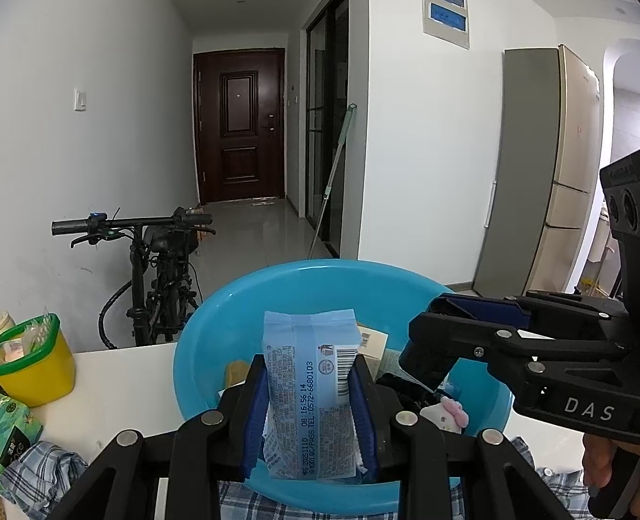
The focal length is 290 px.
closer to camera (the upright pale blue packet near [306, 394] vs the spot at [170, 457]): the spot at [170, 457]
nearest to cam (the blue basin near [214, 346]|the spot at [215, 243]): the blue basin near [214, 346]
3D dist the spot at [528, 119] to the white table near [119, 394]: 201 centimeters
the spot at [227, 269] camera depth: 220 centimeters
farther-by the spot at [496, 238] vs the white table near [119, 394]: 137 centimeters
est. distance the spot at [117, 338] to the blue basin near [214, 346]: 115 centimeters
